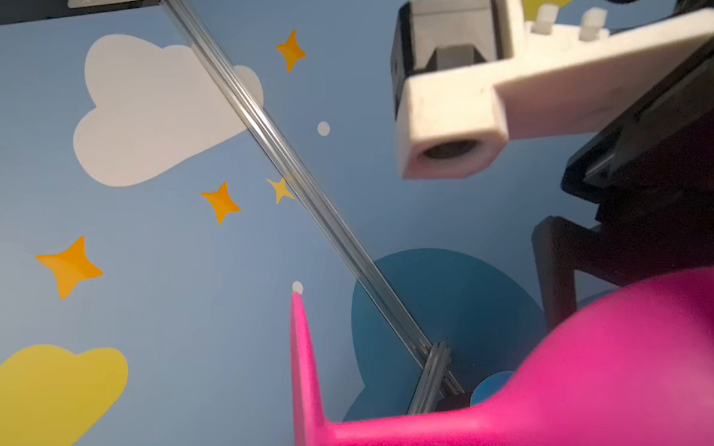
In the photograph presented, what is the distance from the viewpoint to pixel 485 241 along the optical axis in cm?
75.0

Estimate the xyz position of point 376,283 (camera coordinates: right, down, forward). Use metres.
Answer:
(0.037, 0.125, 0.853)

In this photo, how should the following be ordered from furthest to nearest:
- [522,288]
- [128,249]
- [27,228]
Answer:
1. [522,288]
2. [128,249]
3. [27,228]

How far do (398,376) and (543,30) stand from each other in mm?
800

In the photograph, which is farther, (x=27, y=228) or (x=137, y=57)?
(x=137, y=57)

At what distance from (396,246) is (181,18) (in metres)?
0.563

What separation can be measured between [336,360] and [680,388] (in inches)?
26.34

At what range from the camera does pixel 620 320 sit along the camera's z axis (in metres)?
0.106

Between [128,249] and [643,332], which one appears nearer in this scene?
[643,332]

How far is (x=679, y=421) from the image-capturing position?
0.291 feet

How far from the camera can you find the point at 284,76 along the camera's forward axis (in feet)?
2.450

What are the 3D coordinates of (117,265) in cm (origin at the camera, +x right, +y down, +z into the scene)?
(-31.6, 5.3, 49.9)

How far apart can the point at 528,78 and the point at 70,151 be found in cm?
58.6

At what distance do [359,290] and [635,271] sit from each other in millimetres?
697

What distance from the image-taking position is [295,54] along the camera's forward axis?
72.1 cm

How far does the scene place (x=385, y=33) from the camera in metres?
0.657

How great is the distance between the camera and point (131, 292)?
49.8 cm

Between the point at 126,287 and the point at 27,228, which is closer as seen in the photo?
the point at 27,228

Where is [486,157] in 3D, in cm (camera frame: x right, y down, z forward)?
(3.9, -1.7, 13.0)

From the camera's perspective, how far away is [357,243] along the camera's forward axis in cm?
84.2

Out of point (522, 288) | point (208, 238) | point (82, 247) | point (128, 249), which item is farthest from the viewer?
point (522, 288)

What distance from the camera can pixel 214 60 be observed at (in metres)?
0.753

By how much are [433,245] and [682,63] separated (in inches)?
26.61
